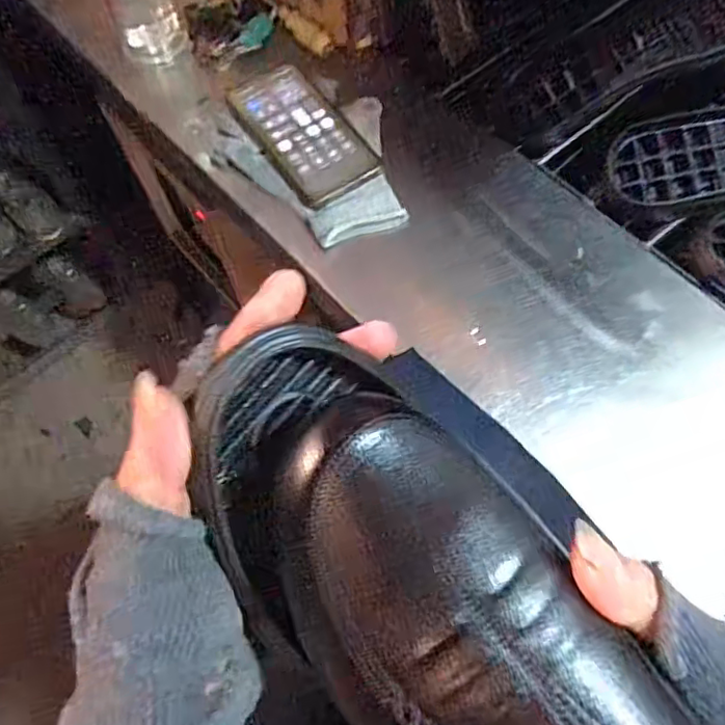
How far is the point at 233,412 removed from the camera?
0.216 metres

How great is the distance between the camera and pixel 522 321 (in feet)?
1.617

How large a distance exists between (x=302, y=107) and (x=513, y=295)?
0.261 m

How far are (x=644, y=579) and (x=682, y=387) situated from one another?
29.7 cm

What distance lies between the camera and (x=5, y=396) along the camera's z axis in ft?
3.738

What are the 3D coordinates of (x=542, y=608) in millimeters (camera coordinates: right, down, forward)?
(59, 81, 206)

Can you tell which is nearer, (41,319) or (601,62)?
(601,62)

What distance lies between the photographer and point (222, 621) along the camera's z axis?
0.719ft

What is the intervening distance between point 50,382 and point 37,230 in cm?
37.9

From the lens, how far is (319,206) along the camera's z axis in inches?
21.01

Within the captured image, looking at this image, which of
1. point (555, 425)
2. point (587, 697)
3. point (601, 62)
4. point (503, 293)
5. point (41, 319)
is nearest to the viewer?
point (587, 697)

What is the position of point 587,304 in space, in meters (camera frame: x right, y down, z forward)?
(0.178, -0.046, 0.495)

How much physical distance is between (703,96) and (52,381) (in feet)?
3.724

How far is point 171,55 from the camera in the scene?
643 millimetres

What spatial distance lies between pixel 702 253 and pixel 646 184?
8.0 centimetres

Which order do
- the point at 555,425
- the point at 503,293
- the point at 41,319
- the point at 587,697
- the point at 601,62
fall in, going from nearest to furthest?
the point at 587,697
the point at 555,425
the point at 503,293
the point at 601,62
the point at 41,319

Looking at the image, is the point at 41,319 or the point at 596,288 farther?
the point at 41,319

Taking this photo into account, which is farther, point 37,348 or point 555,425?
point 37,348

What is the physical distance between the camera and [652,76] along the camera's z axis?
0.566 m

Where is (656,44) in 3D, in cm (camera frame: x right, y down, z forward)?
(26.3, -28.5, 55.8)

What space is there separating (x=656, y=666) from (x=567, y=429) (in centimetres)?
25.8

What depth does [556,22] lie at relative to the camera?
573 millimetres

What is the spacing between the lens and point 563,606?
0.682 ft
